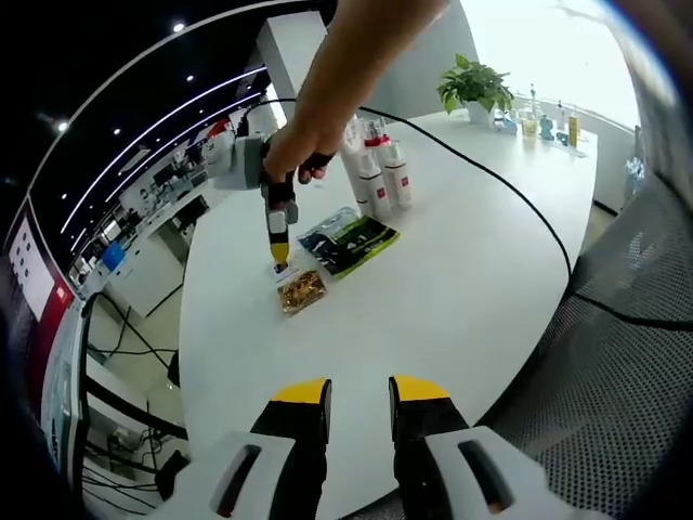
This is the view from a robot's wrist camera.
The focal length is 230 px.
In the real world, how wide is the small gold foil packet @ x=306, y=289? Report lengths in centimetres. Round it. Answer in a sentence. For the small gold foil packet @ x=306, y=289, the width is 6 centimetres.
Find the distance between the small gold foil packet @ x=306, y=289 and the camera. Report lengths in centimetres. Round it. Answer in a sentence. In this image, the depth of the small gold foil packet @ x=306, y=289 is roughly 30 centimetres.
